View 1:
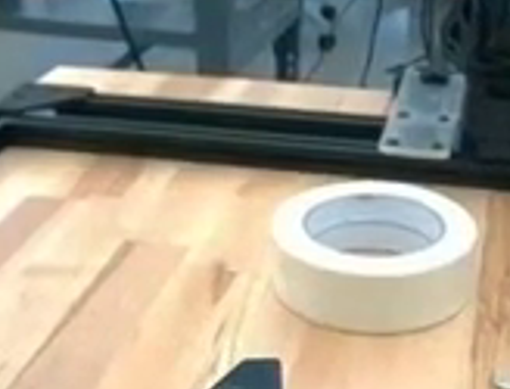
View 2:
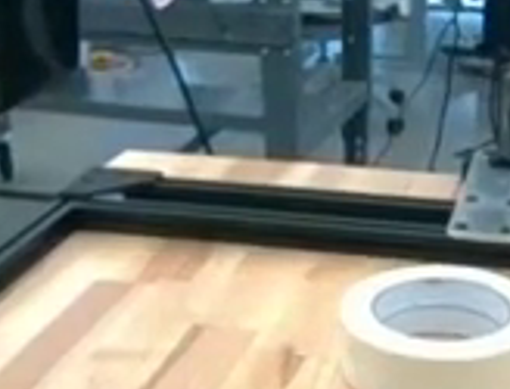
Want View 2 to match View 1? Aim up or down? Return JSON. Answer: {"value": "down"}
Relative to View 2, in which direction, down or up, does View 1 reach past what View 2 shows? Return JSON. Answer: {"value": "down"}
